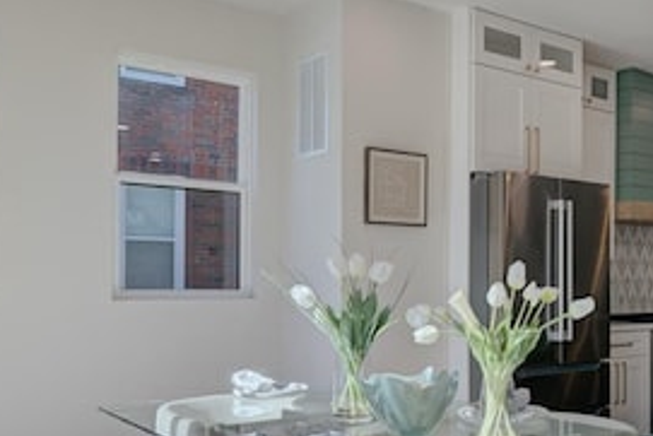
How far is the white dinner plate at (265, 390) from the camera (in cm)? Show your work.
Edges: (232, 393), (308, 388)
True span ≈ 25.4 cm
Span in the image = √((308 - 232)² + (393 - 388)²) = 76 px
Focal length ≈ 800 px
Depth = focal length × true span / span in the image = 800 × 25.4 / 76 = 267.4 cm
